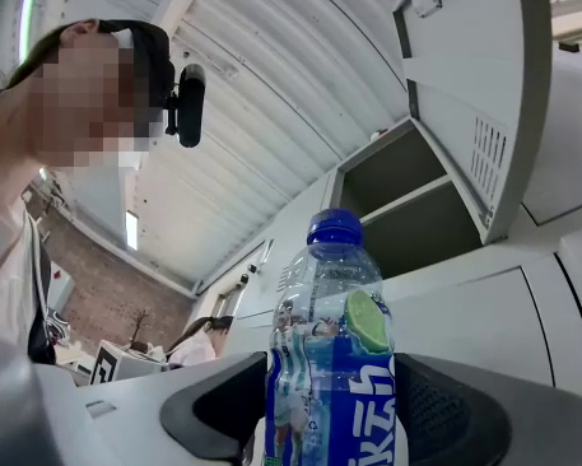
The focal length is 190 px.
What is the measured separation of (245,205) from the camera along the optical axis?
233.8 centimetres

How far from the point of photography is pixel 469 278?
0.115 meters

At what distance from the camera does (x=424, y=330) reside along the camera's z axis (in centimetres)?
12.1

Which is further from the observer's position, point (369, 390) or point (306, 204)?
point (306, 204)

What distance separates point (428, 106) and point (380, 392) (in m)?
0.443

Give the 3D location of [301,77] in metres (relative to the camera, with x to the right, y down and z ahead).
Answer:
(0.029, -1.149, 1.240)

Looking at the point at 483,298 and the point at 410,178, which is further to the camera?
the point at 410,178

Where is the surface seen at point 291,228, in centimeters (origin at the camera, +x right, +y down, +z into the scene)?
(-0.1, -1.3, 55.0)

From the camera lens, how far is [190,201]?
250.0cm

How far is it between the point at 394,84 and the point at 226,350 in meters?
1.737

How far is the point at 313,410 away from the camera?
55 mm

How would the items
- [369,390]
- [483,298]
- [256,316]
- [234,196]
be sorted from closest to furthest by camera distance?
[369,390]
[483,298]
[256,316]
[234,196]

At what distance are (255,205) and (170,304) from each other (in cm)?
337.0

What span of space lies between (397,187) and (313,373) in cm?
56.3

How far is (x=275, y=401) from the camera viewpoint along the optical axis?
66 mm

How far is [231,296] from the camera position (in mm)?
3490

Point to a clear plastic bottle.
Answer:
(333, 310)

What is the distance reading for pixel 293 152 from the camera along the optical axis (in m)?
1.695
